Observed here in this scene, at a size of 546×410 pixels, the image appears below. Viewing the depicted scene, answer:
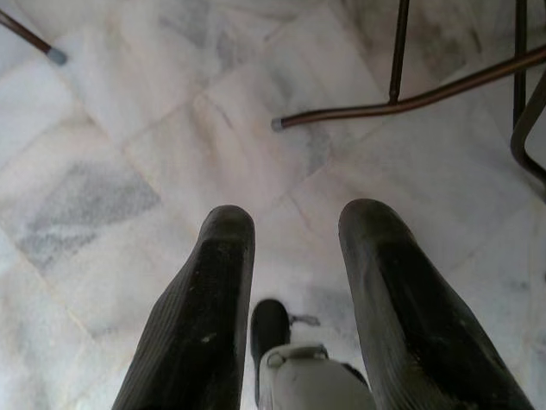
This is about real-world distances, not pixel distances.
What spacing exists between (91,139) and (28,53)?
0.748ft

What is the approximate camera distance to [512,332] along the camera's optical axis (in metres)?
0.674

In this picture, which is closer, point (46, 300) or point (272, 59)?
point (46, 300)

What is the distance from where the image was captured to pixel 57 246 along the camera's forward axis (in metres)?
0.631

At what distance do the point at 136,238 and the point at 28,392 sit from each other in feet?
0.986

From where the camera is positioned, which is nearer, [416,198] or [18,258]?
[18,258]

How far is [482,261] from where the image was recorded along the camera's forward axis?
2.304 ft

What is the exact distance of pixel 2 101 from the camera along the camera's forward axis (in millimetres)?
677

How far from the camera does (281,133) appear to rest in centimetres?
71.5

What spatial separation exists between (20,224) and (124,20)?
0.463 m

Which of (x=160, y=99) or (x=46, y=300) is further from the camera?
(x=160, y=99)

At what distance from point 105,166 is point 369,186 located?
20.40 inches

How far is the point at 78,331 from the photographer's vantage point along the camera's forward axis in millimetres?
606

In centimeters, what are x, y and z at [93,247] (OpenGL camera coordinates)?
(-32.6, -7.7, -63.6)

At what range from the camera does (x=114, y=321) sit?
613 millimetres

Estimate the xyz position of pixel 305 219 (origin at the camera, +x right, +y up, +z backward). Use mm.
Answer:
(64, -28, -679)

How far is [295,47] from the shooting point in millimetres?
768

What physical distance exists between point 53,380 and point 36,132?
0.450 m

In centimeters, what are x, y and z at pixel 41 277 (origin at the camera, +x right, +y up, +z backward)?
(-40.9, -12.8, -61.8)

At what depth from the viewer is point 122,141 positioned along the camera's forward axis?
68.1cm

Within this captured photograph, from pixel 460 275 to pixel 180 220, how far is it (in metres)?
0.556
